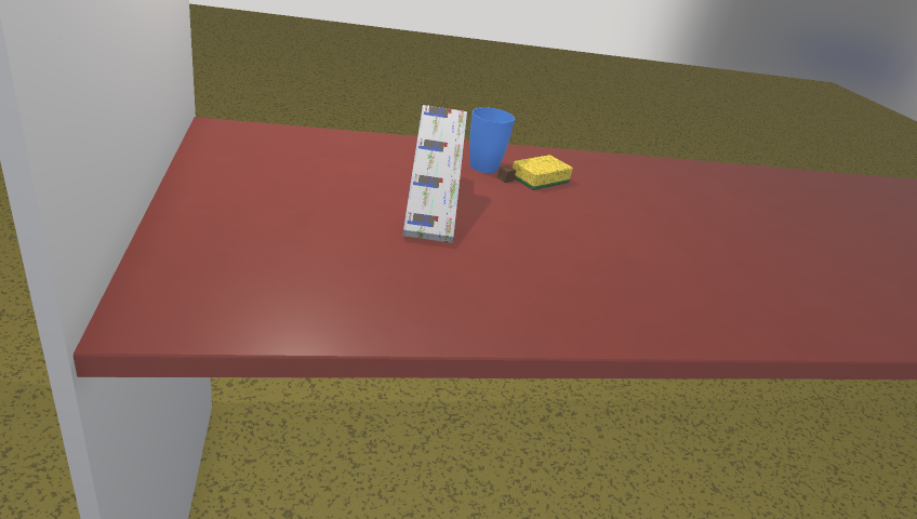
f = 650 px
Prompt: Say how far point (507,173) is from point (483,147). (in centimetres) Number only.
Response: 6

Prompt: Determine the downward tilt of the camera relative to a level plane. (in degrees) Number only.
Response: 31

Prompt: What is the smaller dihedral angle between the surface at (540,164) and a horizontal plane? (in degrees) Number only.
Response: 0

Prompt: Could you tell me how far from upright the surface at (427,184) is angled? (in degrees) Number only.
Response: 60

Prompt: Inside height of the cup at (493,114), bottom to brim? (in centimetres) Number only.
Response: 9

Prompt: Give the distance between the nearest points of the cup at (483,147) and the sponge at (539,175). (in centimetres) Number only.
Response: 2

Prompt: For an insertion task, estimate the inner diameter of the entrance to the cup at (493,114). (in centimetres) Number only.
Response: 7

